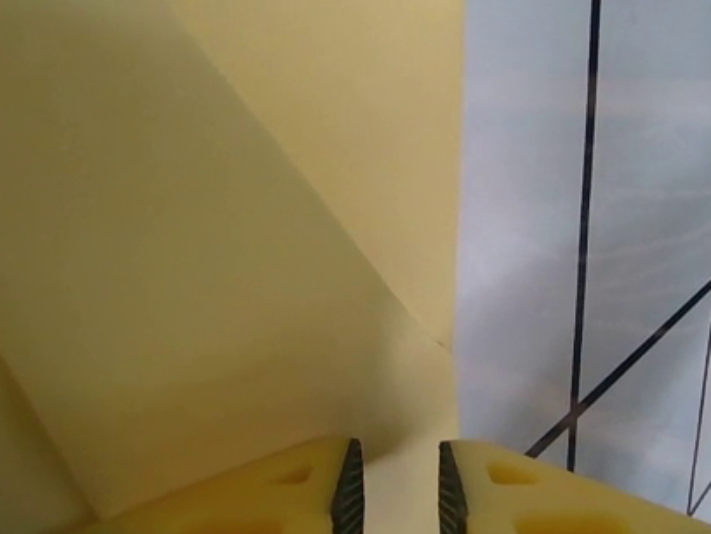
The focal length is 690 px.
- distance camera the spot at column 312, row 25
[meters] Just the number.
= 0.079
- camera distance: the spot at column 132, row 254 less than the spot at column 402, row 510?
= yes
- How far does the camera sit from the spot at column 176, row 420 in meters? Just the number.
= 0.076
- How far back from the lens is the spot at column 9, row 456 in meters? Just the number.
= 0.066
